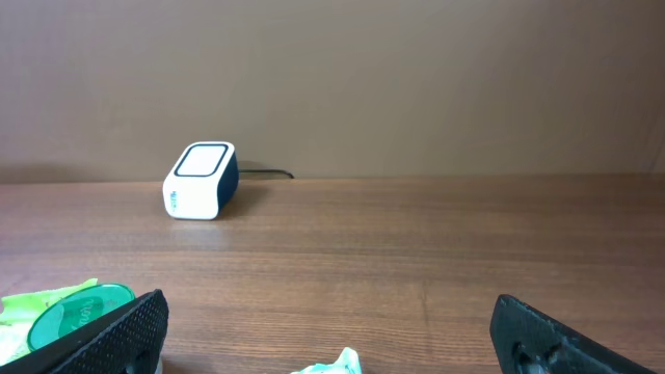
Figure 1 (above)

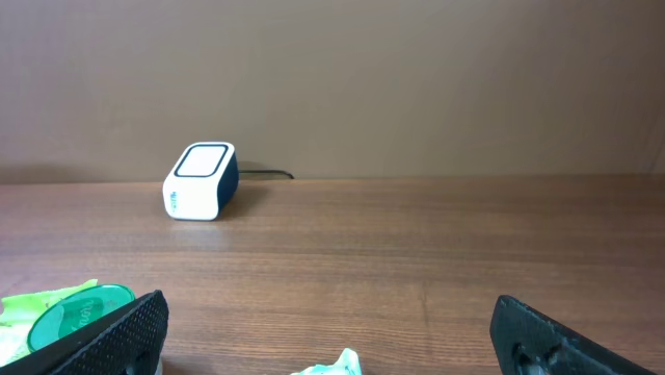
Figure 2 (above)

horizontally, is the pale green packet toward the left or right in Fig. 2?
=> Left.
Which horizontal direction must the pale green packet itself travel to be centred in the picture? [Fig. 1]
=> Right.
